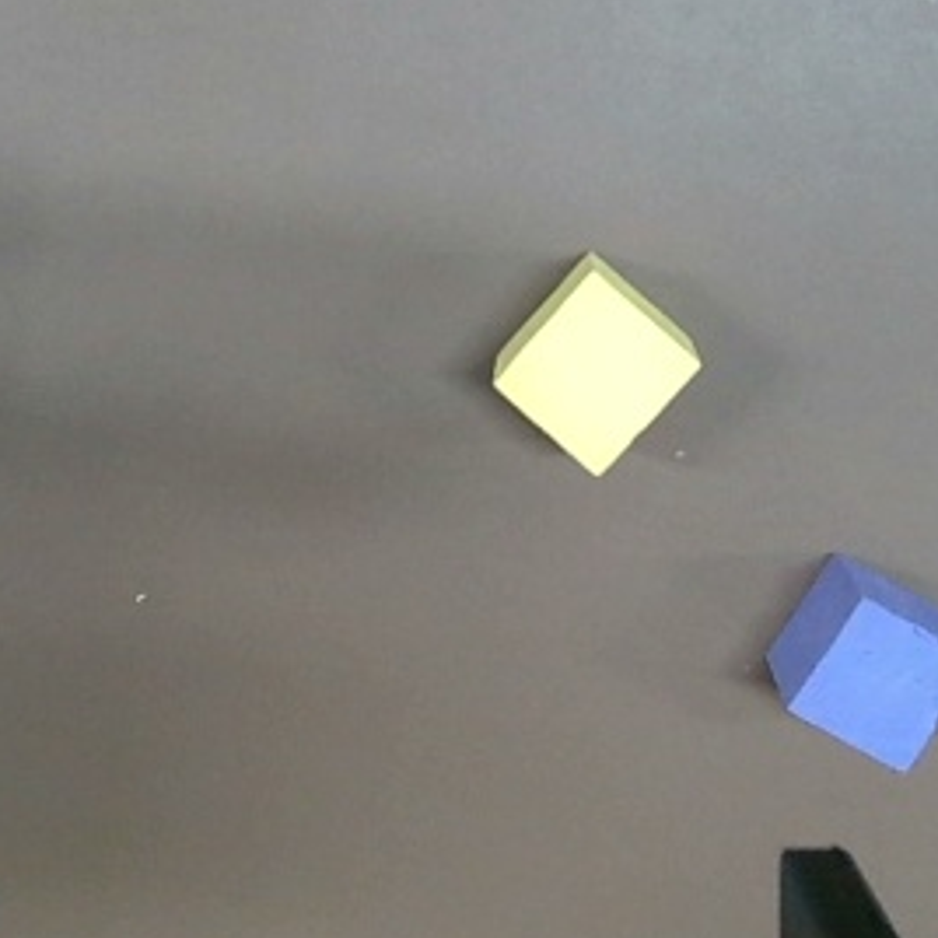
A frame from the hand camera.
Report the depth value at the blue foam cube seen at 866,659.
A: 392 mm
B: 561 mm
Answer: B
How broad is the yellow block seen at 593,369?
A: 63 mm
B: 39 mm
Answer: A
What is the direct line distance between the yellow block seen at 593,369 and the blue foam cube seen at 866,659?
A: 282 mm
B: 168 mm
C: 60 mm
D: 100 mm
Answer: B
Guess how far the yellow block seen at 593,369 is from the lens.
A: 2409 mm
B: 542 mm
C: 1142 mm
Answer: B
